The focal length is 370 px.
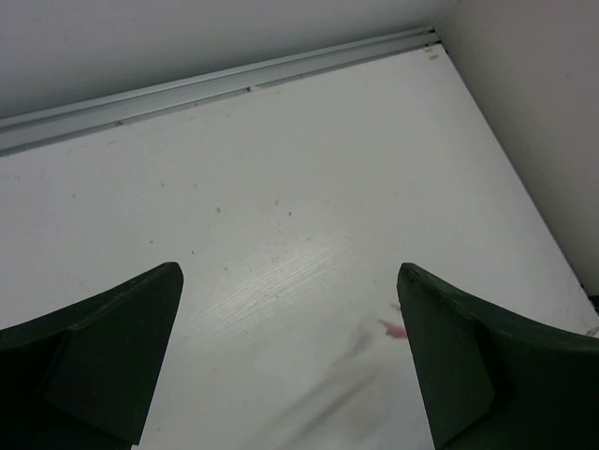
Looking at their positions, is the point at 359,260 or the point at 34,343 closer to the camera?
the point at 34,343

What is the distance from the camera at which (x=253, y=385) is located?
47.5cm

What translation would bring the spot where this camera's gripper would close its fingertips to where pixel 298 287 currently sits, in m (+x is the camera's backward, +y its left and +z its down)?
(-0.385, 0.000, 0.067)

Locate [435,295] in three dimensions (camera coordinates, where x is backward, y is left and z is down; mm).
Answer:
(-107, -39, 19)

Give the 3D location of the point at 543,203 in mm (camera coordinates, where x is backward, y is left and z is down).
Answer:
(-842, -561, -61)

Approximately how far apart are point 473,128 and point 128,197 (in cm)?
68.6

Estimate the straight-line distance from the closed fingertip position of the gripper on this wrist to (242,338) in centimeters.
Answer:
36.8

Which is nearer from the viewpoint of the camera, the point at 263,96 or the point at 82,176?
the point at 82,176

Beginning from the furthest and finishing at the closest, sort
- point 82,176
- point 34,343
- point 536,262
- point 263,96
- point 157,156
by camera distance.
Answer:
point 536,262 → point 263,96 → point 157,156 → point 82,176 → point 34,343

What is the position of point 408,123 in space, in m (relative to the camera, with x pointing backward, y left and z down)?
(-0.707, -0.206, -0.207)

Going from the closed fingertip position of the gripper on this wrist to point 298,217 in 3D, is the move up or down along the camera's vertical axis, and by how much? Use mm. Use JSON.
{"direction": "up", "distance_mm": 35}

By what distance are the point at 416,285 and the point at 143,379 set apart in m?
0.09

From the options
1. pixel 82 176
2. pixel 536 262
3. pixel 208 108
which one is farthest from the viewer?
pixel 536 262

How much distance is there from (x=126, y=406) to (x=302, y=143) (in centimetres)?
53.7

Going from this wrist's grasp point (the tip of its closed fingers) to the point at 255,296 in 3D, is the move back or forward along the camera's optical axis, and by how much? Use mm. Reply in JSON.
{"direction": "forward", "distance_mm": 359}

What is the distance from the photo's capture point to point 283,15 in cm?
57.2

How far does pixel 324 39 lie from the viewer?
2.267ft

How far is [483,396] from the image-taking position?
0.259ft

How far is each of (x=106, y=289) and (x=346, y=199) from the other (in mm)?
373

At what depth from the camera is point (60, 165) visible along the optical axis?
45.9 cm

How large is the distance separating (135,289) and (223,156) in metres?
0.46

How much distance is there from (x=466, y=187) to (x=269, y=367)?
51.0 cm

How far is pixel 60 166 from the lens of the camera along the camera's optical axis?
18.06 inches

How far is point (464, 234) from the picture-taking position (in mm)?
684

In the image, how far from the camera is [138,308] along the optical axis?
0.11 meters

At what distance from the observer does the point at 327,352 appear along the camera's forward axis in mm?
524

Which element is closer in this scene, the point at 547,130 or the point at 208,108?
the point at 208,108
